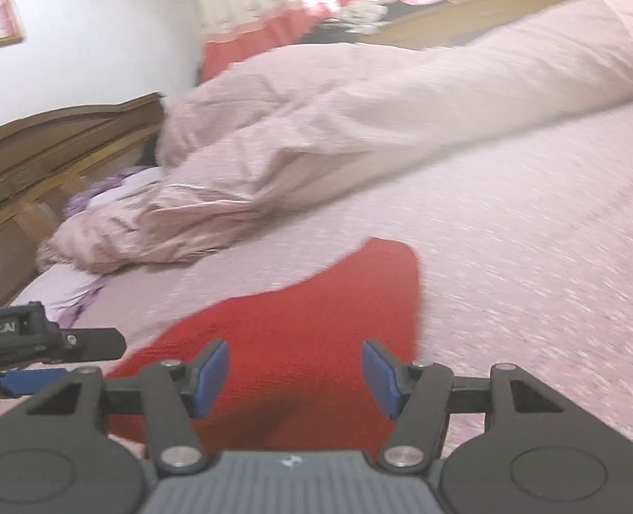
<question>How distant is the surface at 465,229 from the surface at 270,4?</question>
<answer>251 cm.</answer>
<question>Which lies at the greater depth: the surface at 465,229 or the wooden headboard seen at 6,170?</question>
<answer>The wooden headboard seen at 6,170.</answer>
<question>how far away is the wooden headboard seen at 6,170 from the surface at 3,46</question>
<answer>65 cm.</answer>
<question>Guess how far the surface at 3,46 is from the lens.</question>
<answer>106 cm.</answer>
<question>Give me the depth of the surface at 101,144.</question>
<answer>155 cm.</answer>
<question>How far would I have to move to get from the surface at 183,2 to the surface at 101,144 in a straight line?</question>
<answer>171 cm.</answer>
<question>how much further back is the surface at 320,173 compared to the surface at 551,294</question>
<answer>36 cm.</answer>
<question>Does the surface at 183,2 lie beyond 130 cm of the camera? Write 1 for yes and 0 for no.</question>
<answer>1</answer>
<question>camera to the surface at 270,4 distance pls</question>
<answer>219 cm.</answer>
